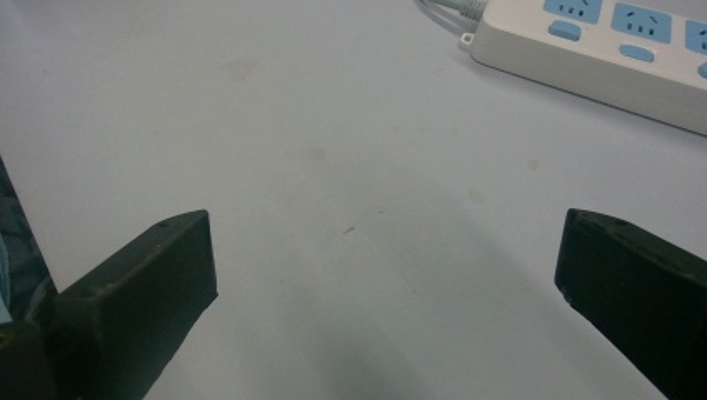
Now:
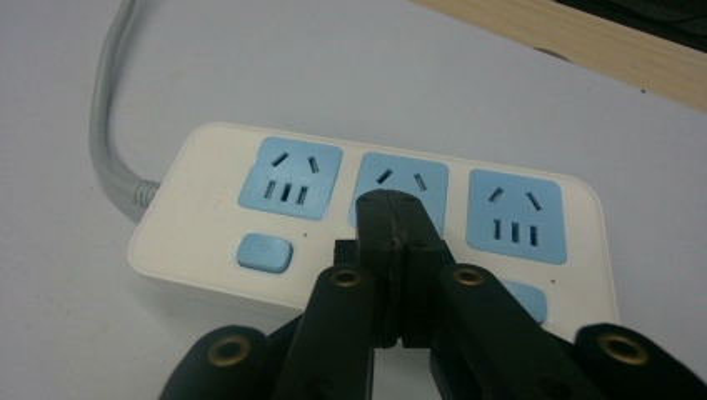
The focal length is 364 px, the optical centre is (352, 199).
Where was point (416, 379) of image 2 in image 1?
[629, 125]
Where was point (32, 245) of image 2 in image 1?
[386, 27]
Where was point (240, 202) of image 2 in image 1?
[545, 8]
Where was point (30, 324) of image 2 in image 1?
[398, 59]
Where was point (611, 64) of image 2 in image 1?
out of view
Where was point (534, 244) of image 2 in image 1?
out of view
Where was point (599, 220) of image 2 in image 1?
out of view
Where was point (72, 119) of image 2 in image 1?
out of view
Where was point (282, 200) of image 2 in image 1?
[569, 13]
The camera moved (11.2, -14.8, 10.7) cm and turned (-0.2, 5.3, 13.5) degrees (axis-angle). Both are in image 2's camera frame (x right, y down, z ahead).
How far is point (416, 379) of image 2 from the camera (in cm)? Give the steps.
Same point in image 1: (629, 125)
Lens distortion: small
With the camera's turn undone = (629, 125) rotated by (0.2, -5.3, -13.5) degrees = (557, 73)
Shift in y = 73 - 379 = -306 px
Pixels from centre = 73 - 199 = -126 px
Depth = (focal length * move down - pixels from centre * move ahead) / shift = (364 * (-14.8) - (-126) * 10.7) / (-306) = (-5387.2 - (-1348.2)) / (-306) = -4039 / (-306) = 13.2 cm
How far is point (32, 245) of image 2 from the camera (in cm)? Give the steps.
Same point in image 1: (386, 27)
Lens distortion: small
With the camera's turn undone = (386, 27) rotated by (0.2, -5.3, -13.5) degrees = (311, 26)
Shift in x = 311 - 32 = 279 px
Pixels from centre = 311 - 352 = -41 px
Depth = (focal length * move right - pixels from centre * move ahead) / shift = (364 * 11.2 - (-41) * 10.7) / 279 = (4076.8 - (-438.7)) / 279 = 4515.5 / 279 = 16.2 cm
